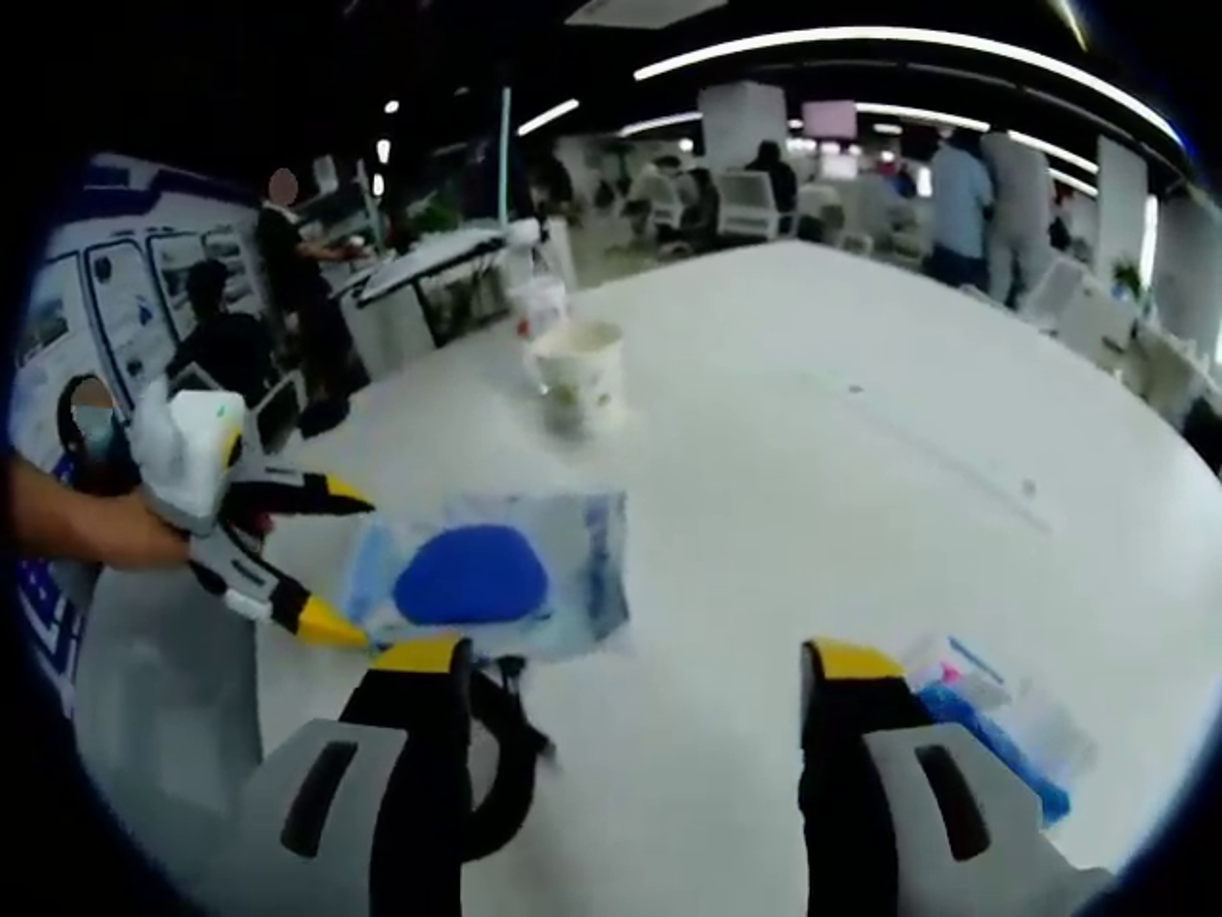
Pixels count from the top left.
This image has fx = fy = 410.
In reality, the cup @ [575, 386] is 0.063 metres wide.
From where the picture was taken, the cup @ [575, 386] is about 0.306 metres away.
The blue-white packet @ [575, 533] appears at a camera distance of 0.255 metres.
